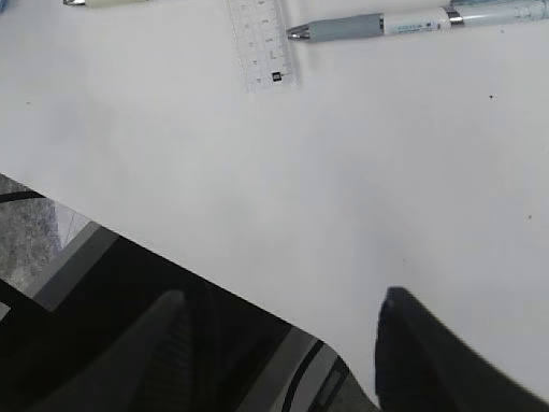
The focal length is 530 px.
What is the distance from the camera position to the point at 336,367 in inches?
40.86

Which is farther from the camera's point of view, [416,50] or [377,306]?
[377,306]

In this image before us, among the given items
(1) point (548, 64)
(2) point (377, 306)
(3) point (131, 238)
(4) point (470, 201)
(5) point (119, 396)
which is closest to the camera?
(5) point (119, 396)

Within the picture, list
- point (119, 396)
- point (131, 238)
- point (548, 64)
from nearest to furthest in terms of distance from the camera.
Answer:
point (119, 396) < point (548, 64) < point (131, 238)

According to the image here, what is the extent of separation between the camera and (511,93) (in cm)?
27.7

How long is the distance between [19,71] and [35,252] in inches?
42.04

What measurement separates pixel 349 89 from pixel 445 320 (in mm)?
146

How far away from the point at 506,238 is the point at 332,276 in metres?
0.102

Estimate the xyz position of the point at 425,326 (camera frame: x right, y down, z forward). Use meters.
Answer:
(0.028, 0.022, 0.098)

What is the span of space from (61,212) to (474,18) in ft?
3.851

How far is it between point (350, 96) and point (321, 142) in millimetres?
31

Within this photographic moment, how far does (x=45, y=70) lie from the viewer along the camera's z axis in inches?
13.44

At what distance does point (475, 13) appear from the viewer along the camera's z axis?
0.265 m

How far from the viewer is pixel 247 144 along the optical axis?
31.9 centimetres

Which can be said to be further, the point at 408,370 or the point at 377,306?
the point at 377,306

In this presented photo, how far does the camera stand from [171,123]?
1.075 ft

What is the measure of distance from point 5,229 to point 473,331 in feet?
4.183

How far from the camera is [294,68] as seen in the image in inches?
11.91

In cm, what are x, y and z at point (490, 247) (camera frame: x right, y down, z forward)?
(12.2, 2.4, 29.7)

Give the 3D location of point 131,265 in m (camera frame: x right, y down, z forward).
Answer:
(-0.182, 0.075, 0.681)

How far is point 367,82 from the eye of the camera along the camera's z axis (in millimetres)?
294

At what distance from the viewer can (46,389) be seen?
43.8cm

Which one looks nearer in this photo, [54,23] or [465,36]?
[465,36]
